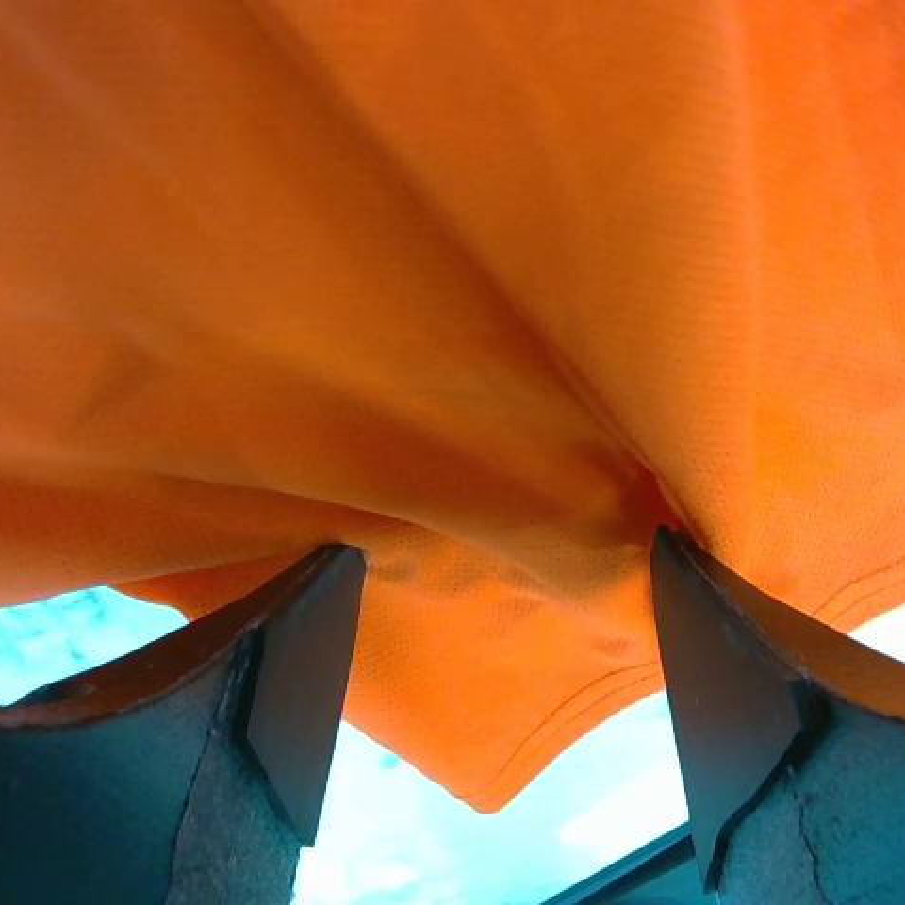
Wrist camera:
Operator: How far left/right must the TCP travel to sit in line with the orange cloth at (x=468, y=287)?
Robot: left: 0.2 inches
Operator: how far forward must the claw go to be level with the orange cloth
Robot: around 0.6 inches
